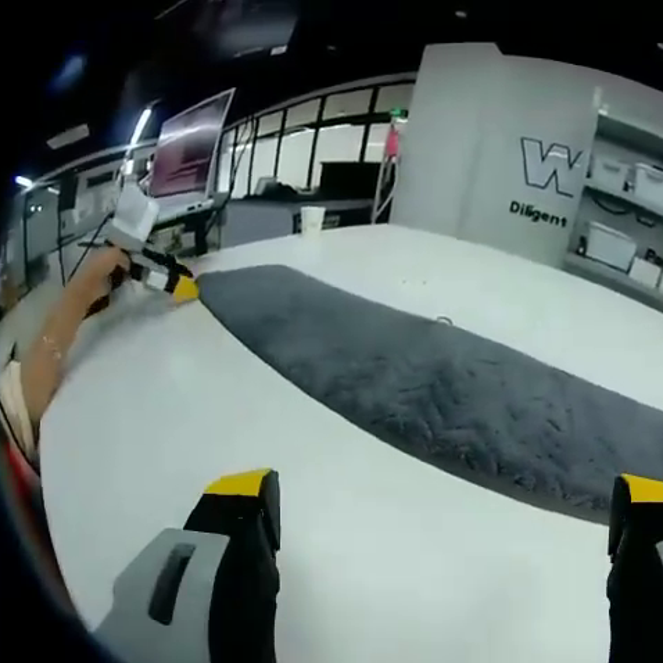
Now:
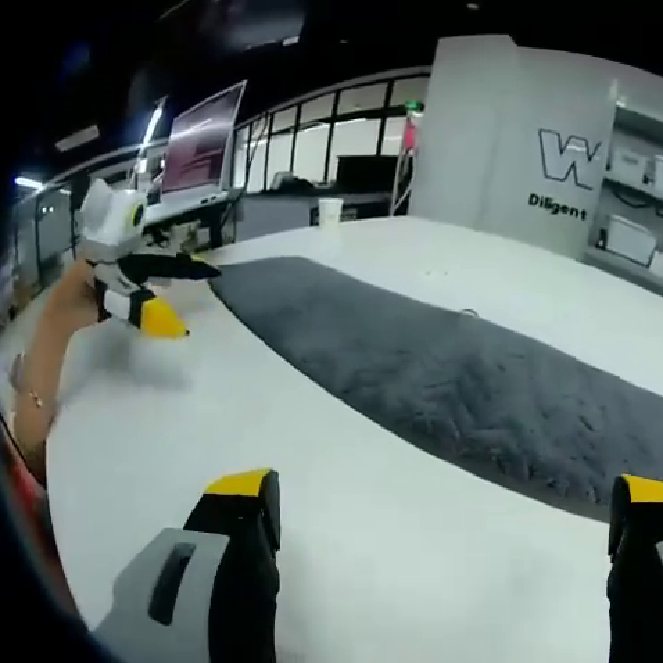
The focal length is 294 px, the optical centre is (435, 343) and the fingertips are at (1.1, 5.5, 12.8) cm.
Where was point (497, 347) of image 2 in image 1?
[469, 353]
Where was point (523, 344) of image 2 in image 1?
[495, 350]
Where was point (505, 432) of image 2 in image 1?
[472, 431]
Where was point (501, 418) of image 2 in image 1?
[470, 419]
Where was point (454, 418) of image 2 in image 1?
[426, 419]
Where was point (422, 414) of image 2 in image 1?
[395, 415]
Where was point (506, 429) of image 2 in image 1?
[473, 429]
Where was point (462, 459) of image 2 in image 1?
[434, 458]
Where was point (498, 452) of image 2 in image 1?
[467, 450]
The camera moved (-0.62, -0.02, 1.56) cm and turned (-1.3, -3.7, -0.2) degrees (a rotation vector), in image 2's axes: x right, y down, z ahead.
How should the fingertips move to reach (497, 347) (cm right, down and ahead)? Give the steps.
In image 1: (469, 353)
Lens distortion: small
Without the rotation = (469, 353) rotated by (1.3, 3.7, 0.2) degrees = (488, 347)
Parallax in x = 488 - 497 = -9 px, too small to triangulate
Depth by eye ≈ 29.0 cm
Right of the camera = (x - centre x) · depth / focal length = (497 - 435) · 29.0 / 294 = 6.1 cm
Down from the camera = (y - centre y) · depth / focal length = (347 - 343) · 29.0 / 294 = 0.4 cm
From the fingertips = (right, down, depth) - fingertips = (6.1, 0.4, 29.0) - (1.1, 5.5, 12.8) = (5.0, -5.1, 16.2) cm
Would the fingertips close on that exact spot? no
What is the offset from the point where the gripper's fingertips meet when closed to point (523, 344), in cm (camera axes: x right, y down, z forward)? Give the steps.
In image 1: (495, 350)
Lens distortion: small
Without the rotation = (495, 350) rotated by (1.3, 3.7, 0.2) degrees = (515, 344)
Parallax in x = 515 - 523 = -8 px, too small to triangulate
Depth by eye ≈ 30.7 cm
Right of the camera ≈ 9.5 cm
Down from the camera ≈ 0.1 cm
From the fingertips = (right, down, depth) - fingertips = (9.5, 0.1, 30.7) - (1.1, 5.5, 12.8) = (8.4, -5.4, 17.9) cm
Would the fingertips close on that exact spot? no
